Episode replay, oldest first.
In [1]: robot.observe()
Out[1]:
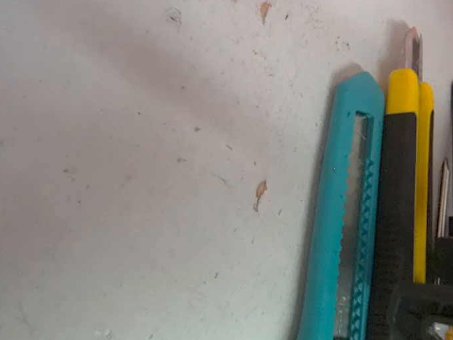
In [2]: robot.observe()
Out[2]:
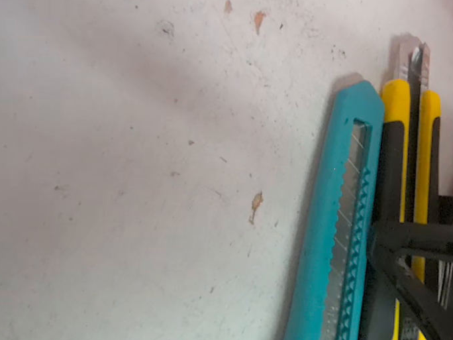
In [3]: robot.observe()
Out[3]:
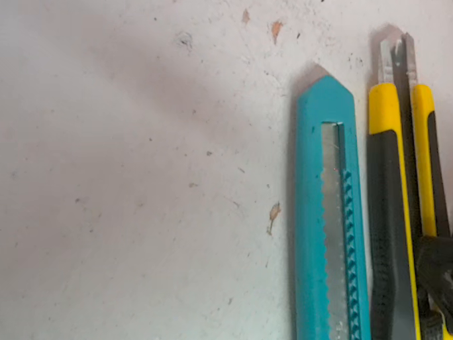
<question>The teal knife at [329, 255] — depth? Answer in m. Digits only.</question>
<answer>0.164</answer>
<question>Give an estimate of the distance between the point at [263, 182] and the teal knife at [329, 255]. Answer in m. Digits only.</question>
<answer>0.036</answer>
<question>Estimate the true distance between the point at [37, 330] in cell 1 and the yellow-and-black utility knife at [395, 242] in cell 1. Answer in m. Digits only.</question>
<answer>0.121</answer>
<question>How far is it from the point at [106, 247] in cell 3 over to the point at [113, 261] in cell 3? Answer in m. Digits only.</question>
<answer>0.004</answer>
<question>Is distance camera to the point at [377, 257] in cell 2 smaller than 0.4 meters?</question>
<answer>Yes</answer>
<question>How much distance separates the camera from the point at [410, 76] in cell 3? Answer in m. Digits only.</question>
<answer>0.177</answer>
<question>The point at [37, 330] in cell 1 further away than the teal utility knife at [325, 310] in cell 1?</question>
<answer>No</answer>
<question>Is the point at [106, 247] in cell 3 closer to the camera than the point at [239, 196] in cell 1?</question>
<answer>Yes</answer>
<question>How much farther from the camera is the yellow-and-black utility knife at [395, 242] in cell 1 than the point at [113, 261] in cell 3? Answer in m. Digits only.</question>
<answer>0.025</answer>
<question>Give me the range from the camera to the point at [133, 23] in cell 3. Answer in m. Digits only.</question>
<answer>0.144</answer>
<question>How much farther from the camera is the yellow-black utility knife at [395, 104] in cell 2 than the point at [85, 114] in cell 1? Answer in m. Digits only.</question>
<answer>0.031</answer>
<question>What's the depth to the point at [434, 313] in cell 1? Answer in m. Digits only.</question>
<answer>0.136</answer>
